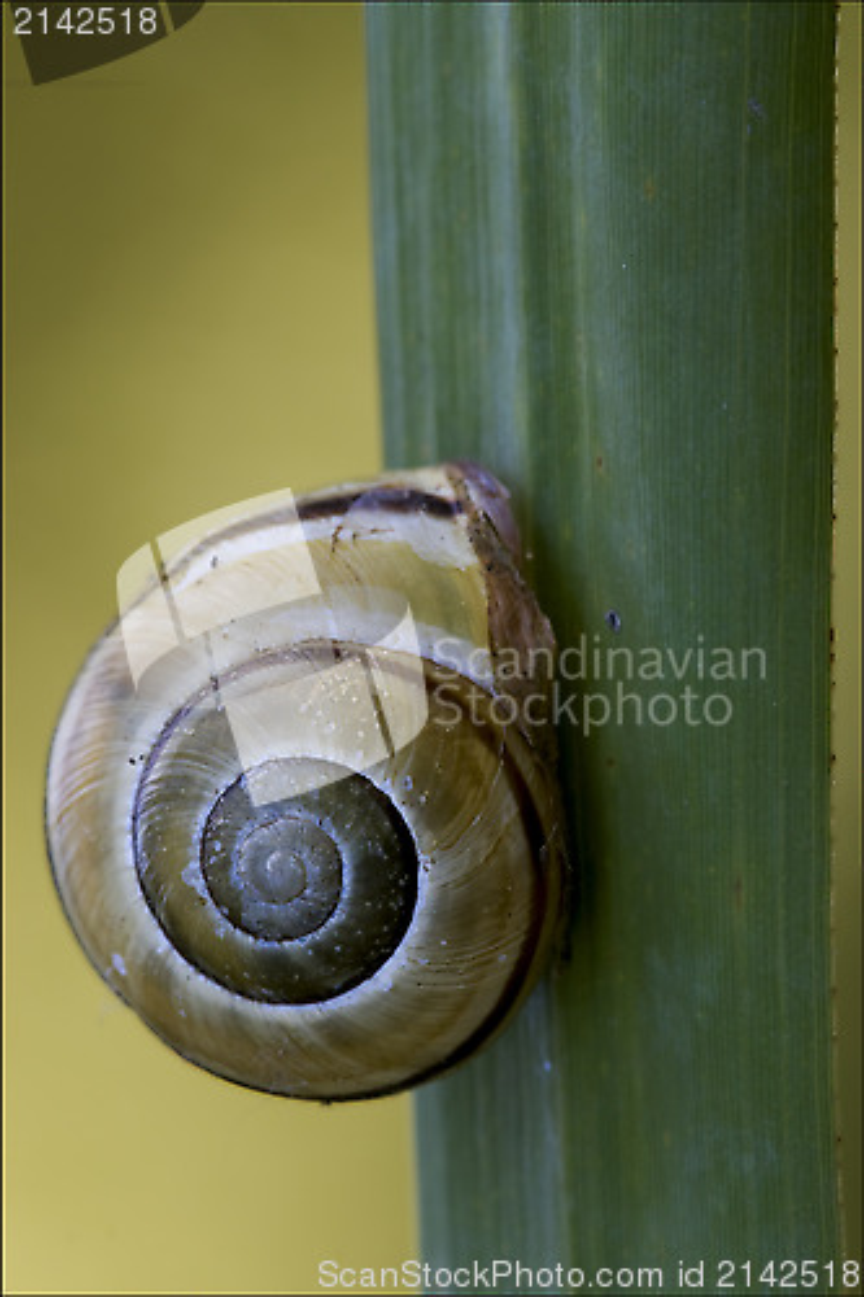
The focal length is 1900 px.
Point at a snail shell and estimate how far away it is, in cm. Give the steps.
Position in the image: (317, 787)
Endpoints: (281, 1093), (359, 486)
Apparent size = sqrt((359 - 281)**2 + (1093 - 486)**2) = 612 px
Physical size ~ 2.1 cm
Distance = focal length * physical size / apparent size = 1900 * 2.1 / 612 = 6.5 cm
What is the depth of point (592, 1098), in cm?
6.7
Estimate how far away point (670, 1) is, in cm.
6.2
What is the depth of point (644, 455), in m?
0.064
